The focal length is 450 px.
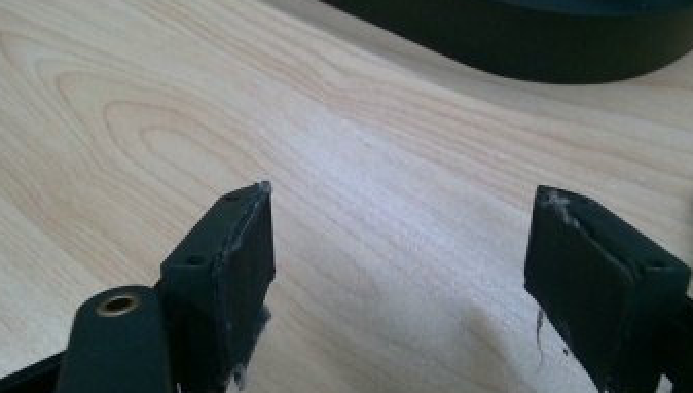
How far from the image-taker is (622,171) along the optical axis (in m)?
0.140

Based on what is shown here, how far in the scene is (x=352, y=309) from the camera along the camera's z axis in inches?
4.82

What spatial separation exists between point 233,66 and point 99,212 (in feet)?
0.241

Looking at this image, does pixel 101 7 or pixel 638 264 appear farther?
pixel 101 7

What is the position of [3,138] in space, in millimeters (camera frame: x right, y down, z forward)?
(-124, -21, 166)

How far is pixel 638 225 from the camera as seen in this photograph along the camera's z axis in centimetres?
13.0

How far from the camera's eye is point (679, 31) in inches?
5.83

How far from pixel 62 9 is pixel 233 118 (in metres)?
0.111

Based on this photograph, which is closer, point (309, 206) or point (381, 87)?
point (309, 206)

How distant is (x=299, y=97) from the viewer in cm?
16.6

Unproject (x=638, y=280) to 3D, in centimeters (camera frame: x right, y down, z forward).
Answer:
(4.3, 1.2, 6.4)

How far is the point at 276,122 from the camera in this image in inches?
6.33

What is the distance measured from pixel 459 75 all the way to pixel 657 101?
70 millimetres

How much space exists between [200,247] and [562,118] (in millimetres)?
133

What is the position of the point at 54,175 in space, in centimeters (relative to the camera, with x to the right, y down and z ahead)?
(-9.9, -0.7, 15.5)

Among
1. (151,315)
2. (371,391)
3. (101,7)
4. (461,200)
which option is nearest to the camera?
(151,315)

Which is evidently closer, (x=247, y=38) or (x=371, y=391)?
(x=371, y=391)

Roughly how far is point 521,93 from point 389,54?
0.052m

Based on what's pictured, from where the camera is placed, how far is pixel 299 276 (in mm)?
129

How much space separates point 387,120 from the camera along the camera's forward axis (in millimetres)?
158

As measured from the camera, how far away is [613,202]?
13.5 cm

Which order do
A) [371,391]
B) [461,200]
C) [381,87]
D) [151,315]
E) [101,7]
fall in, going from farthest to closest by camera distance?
[101,7] → [381,87] → [461,200] → [371,391] → [151,315]

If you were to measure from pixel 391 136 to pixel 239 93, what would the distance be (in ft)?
0.198
